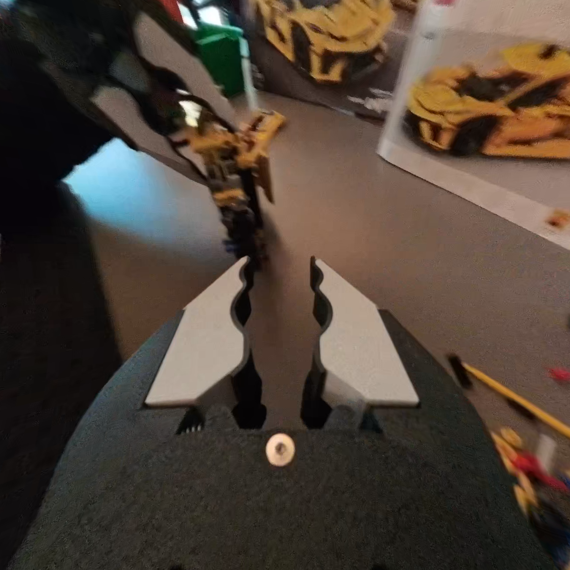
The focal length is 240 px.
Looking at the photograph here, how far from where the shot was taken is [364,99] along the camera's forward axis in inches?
16.83

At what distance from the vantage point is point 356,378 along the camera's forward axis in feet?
0.223

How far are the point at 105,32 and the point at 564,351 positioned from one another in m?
0.424

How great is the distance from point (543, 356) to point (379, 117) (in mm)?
432

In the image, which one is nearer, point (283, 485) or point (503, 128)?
point (283, 485)

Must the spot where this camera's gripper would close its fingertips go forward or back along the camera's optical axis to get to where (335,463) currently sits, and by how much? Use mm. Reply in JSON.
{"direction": "back", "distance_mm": 105}

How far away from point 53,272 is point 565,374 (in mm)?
485

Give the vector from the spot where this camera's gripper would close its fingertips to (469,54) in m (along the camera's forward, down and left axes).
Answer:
(0.091, -0.219, -0.188)

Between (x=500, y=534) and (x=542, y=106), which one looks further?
(x=542, y=106)

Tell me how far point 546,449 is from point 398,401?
18.8 cm

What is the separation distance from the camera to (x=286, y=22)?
1.438ft

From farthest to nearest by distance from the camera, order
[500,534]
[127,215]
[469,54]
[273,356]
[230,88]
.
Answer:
[230,88] > [127,215] > [469,54] > [273,356] > [500,534]

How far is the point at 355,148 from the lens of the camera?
1.287 feet

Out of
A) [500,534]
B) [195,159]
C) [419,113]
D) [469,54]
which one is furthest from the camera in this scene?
[195,159]

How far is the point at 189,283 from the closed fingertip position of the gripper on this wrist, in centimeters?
15.9

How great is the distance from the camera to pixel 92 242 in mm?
326

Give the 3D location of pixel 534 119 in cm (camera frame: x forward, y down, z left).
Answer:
(22.8, -15.8, -23.8)

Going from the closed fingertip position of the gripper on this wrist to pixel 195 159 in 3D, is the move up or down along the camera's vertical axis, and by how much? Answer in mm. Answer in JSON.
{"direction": "up", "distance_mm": 204}

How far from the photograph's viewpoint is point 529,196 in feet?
0.826

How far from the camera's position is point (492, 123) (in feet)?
0.825

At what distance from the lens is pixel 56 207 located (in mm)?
349

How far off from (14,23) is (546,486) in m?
0.461

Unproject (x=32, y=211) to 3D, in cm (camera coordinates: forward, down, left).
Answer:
(34.4, -10.6, 36.4)

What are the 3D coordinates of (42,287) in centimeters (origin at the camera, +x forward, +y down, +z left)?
(25.9, 0.2, 26.3)

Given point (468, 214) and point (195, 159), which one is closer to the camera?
point (468, 214)

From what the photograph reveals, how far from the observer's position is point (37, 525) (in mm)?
43

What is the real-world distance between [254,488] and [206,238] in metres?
0.296
